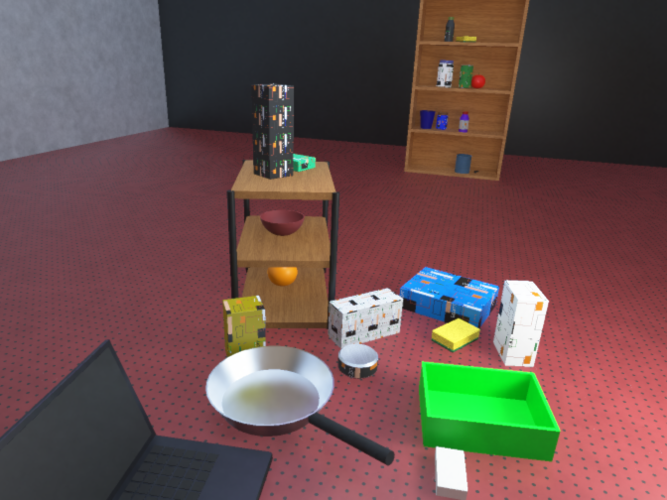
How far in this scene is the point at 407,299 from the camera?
127.7cm

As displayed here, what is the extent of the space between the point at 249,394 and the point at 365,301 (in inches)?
13.53

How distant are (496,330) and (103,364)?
835 millimetres

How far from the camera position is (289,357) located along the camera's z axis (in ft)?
3.34

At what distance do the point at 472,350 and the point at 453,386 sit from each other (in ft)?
0.60

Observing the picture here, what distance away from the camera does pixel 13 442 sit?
0.57m

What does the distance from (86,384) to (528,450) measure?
27.87 inches

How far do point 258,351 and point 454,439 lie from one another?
1.388 ft

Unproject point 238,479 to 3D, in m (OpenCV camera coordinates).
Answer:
(-0.145, 0.353, 0.740)

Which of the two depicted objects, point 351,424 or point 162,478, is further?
point 351,424

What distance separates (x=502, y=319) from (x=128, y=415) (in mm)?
790

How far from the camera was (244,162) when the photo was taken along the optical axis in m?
1.32

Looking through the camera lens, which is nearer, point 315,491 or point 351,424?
point 315,491

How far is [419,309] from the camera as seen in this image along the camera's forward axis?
4.153 feet

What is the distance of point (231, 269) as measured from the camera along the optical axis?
1102mm

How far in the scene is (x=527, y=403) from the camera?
3.103ft

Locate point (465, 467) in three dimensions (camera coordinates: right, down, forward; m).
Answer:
(0.209, 0.346, 0.771)

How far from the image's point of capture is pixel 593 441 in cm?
86.5

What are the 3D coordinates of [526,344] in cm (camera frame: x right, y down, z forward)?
(41.6, 20.5, 105.0)

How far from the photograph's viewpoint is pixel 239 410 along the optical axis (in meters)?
0.90

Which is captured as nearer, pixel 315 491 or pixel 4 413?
pixel 315 491
